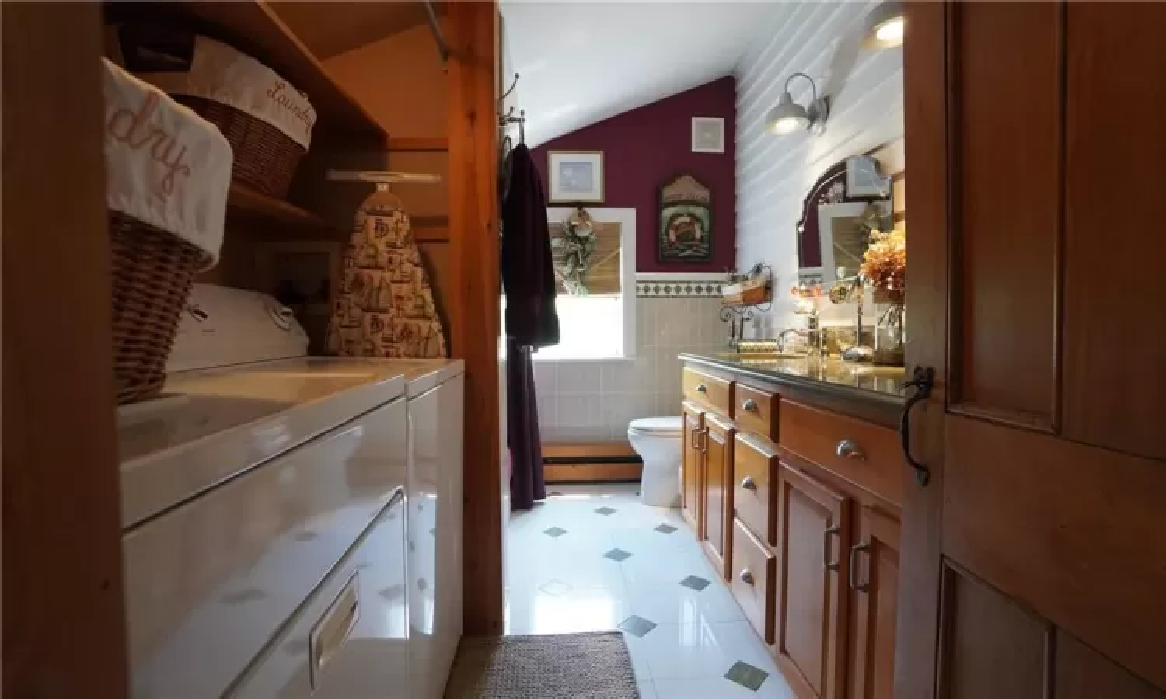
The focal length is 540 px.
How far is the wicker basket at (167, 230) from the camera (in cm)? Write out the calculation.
Opposite edges: (113, 62), (124, 403)
Physical span ≈ 39.5 cm
Span in pixels = sqrt((124 - 113)^2 + (403 - 62)^2) = 341 px
Distance from the camera = focal length * physical span / span in pixels = 540 * 39.5 / 341 = 62.6 cm
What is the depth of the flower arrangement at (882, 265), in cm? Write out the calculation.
Opposite edges: (884, 231), (880, 301)
Physical span ≈ 20.9 cm
Span in pixels = sqrt((884 - 880)^2 + (301 - 231)^2) = 70 px
Distance from the camera = focal length * physical span / span in pixels = 540 * 20.9 / 70 = 161.2 cm
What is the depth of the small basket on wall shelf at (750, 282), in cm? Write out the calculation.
Opposite edges: (721, 287), (772, 287)
Physical span ≈ 29.8 cm
Span in pixels = 772 - 721 = 51 px
Distance from the camera = focal length * physical span / span in pixels = 540 * 29.8 / 51 = 315.5 cm
